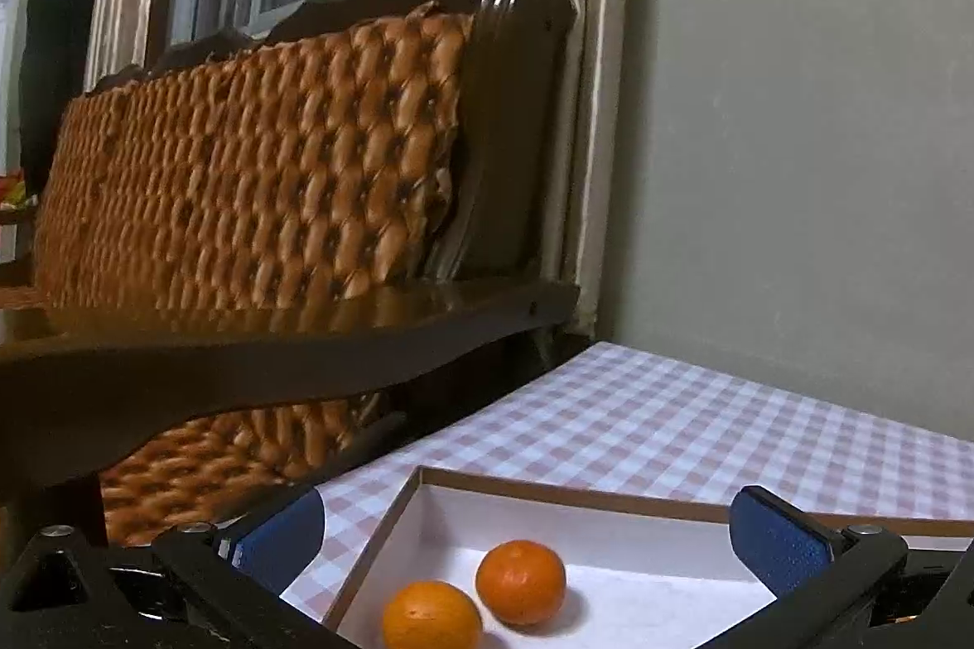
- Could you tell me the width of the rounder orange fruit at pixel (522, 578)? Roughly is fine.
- 4 cm
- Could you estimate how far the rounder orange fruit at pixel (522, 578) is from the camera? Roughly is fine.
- 23 cm
